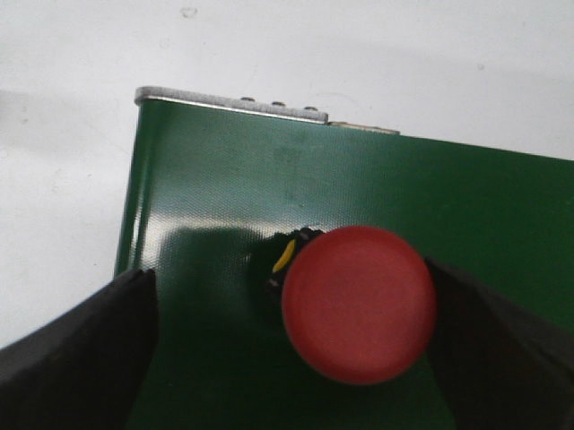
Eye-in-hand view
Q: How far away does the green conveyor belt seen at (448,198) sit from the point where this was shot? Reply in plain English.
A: 19.2 cm, roughly.
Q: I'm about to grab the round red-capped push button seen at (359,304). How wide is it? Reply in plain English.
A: I'd say 3.8 cm.
